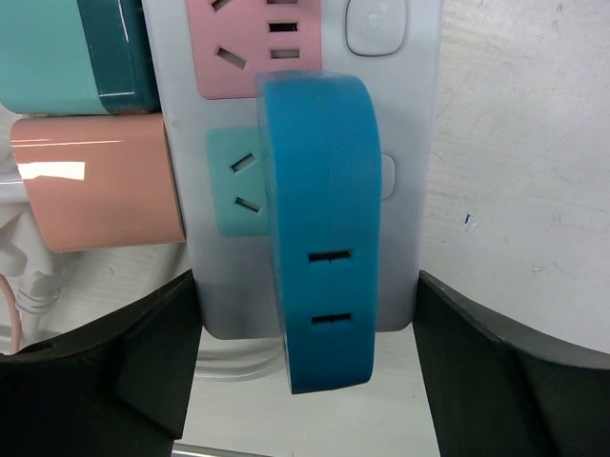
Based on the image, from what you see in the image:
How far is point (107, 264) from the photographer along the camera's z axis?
0.16 m

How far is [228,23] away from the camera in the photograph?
0.302 feet

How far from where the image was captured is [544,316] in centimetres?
17.3

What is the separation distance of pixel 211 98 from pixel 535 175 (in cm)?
12.3

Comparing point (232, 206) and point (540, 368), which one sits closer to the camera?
point (540, 368)

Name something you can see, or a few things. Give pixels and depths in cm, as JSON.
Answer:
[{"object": "long white socket", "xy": [411, 114], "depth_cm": 10.4}]

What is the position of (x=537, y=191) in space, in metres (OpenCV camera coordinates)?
(0.089, -0.017, 0.147)

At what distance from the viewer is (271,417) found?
199 mm

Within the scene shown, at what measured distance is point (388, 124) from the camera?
105 millimetres

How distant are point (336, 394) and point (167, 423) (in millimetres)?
106

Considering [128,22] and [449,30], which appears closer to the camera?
[128,22]

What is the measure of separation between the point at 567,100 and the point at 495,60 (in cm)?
3.2

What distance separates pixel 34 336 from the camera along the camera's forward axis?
0.17 metres

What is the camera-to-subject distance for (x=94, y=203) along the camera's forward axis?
10.8 cm

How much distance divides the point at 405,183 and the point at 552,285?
10.3cm

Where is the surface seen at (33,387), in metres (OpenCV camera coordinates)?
(-0.042, 0.023, 0.056)

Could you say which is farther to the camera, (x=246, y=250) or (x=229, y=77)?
(x=246, y=250)

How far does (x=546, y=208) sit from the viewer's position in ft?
0.49
